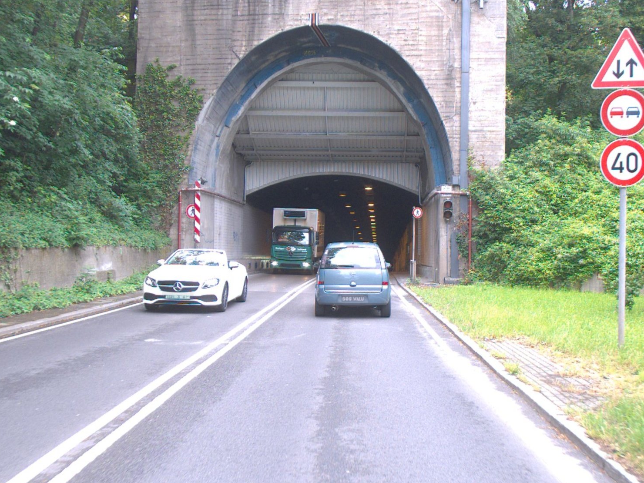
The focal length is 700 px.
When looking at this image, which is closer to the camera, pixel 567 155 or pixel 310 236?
pixel 567 155

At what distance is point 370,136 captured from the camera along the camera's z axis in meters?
35.0

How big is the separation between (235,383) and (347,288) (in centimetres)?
688

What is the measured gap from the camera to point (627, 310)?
14.7 m

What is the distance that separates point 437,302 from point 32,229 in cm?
1019

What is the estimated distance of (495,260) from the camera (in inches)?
1054

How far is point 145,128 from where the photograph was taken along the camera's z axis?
99.5 ft

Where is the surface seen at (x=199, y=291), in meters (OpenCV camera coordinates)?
(-2.81, 1.10, 16.14)

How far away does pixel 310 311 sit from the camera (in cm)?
1674

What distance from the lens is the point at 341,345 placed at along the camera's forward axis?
11.0m

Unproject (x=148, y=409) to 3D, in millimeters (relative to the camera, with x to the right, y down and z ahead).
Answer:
(-1611, 1488, 6552)

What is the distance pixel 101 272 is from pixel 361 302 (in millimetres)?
10082

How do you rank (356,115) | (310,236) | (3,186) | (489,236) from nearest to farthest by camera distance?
(3,186) < (489,236) < (356,115) < (310,236)

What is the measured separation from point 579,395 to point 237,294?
11608mm

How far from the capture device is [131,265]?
2417 cm

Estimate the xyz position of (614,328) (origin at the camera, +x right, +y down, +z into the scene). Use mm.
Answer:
(4965, 1409, 11844)

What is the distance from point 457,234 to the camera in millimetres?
28249

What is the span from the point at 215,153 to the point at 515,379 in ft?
85.5

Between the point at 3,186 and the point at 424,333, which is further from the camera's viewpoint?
the point at 3,186

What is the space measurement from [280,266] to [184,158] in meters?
10.2

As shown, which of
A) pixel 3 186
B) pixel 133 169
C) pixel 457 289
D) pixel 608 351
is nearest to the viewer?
pixel 608 351

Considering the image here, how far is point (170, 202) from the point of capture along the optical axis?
1186 inches

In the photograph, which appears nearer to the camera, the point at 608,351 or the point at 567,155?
the point at 608,351
